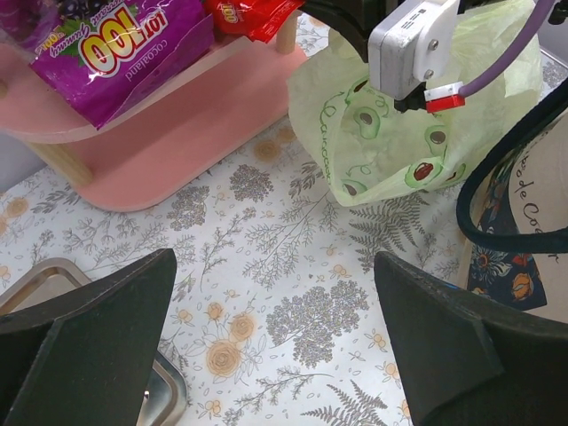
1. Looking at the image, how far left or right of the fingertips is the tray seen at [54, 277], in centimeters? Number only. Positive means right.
-28
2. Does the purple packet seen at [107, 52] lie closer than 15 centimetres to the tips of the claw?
nope
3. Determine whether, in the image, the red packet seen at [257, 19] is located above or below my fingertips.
above
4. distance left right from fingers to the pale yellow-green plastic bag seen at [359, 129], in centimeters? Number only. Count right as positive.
+10
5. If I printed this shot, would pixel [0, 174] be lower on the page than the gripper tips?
nope
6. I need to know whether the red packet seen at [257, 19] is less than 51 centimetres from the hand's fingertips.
yep
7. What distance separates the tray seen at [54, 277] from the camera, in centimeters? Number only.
43
